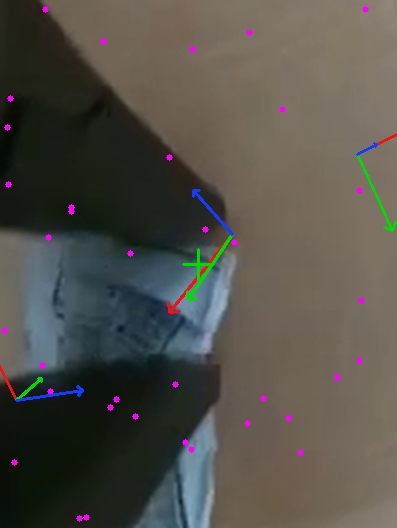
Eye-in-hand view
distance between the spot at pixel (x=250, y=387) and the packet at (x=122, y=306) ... 1.7 centimeters
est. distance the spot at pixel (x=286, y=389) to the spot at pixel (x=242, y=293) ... 1.1 centimeters
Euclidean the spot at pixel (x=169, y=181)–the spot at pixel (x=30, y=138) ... 2.8 centimeters
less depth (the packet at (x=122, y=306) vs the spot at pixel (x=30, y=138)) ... the spot at pixel (x=30, y=138)
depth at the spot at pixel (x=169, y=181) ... 8.9 centimeters
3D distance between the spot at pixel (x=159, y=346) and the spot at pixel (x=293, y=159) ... 2.6 centimeters
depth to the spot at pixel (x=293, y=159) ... 9.3 centimeters
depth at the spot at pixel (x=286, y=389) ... 9.4 centimeters
